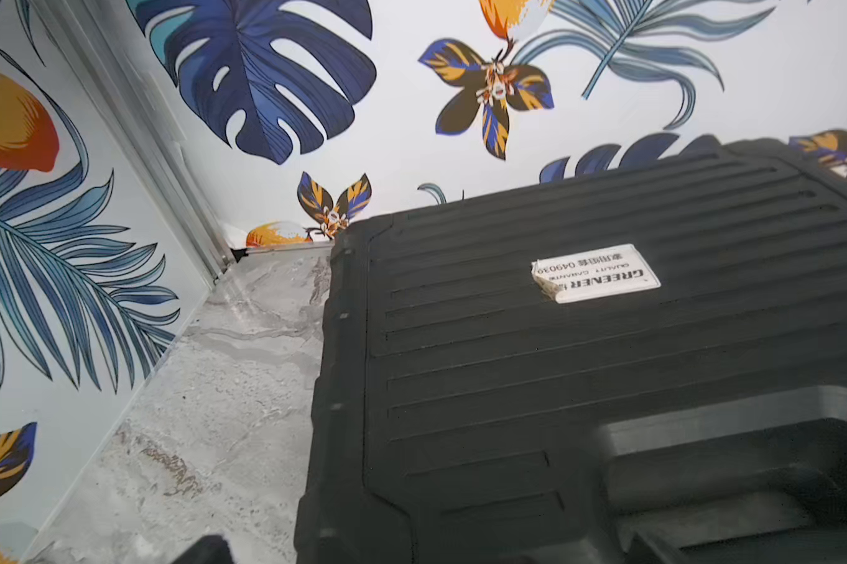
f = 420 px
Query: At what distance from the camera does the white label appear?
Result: About 24.7 cm.
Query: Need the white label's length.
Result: About 6.6 cm.
